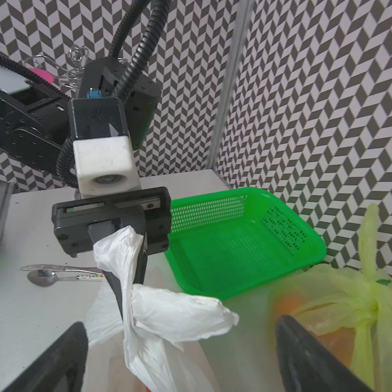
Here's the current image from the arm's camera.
Query: Along the approach direction, how far is the knot located at (x=371, y=302) past the fingertips, in m?
Result: 0.156 m
Query: In the direction the gripper is pointing, how far off is the twist located at (x=131, y=308), in m?
Result: 0.035 m
Query: lateral delta fingertips to the twist located at (x=131, y=308)
(Unit: m)
Result: Left by 0.024 m
Query: The gripper needs to line up with the knot located at (x=371, y=302); what side-to-side move does that take, in m?
Result: Right by 0.281 m
